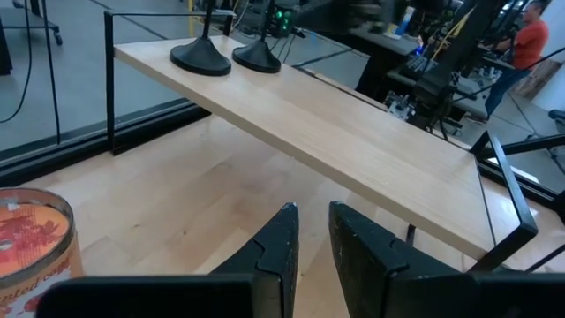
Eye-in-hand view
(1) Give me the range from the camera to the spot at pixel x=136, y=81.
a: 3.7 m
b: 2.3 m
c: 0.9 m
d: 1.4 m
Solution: b
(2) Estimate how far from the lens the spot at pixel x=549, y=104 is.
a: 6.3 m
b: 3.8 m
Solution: b
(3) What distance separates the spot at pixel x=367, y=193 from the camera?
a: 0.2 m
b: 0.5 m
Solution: a
